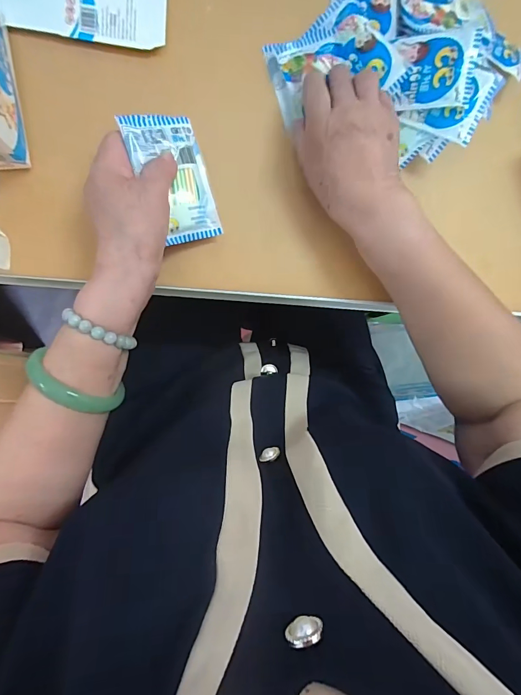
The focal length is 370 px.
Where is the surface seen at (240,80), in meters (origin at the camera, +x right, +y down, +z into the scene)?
(-0.019, -0.261, 0.359)

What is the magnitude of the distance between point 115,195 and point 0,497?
0.760 ft

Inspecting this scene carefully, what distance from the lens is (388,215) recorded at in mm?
314

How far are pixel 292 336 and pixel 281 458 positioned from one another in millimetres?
248

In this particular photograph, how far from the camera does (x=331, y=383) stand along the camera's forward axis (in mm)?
413

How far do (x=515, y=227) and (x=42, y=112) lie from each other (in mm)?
500

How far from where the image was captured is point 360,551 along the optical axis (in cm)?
19.7

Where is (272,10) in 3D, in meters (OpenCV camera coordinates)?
(0.012, -0.336, 0.366)

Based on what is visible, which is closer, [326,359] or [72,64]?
[72,64]

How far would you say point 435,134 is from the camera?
0.356 meters

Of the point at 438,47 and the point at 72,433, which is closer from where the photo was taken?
the point at 72,433

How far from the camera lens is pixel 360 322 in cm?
53.8

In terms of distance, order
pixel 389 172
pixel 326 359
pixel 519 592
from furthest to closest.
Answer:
pixel 326 359 > pixel 389 172 > pixel 519 592

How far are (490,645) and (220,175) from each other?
38.2 centimetres

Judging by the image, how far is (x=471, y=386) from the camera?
0.321 m

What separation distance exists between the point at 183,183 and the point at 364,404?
0.281m

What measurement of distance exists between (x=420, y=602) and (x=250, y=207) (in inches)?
13.06

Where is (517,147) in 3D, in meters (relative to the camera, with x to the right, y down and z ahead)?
(0.295, -0.230, 0.422)

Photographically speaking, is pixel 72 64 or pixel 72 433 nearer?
pixel 72 433

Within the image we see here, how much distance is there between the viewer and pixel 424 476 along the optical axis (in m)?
0.252

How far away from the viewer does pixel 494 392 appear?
1.015ft

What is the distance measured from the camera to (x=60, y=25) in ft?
1.047

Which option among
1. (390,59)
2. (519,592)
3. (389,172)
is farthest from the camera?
(390,59)
